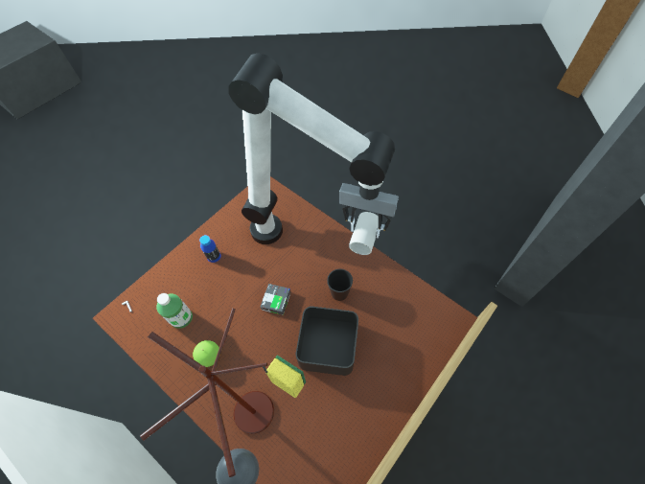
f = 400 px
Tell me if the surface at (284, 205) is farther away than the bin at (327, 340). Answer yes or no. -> Yes
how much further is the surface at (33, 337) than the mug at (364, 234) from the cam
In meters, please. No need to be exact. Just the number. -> 0.8
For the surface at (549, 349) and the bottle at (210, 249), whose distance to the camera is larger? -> surface at (549, 349)
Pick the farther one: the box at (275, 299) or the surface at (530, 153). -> surface at (530, 153)
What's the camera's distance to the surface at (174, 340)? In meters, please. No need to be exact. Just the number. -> 1.2
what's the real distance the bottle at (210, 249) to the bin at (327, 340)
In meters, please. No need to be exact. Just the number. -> 0.5
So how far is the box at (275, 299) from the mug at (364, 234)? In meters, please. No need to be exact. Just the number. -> 0.3
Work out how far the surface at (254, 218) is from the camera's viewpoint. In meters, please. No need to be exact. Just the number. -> 1.3
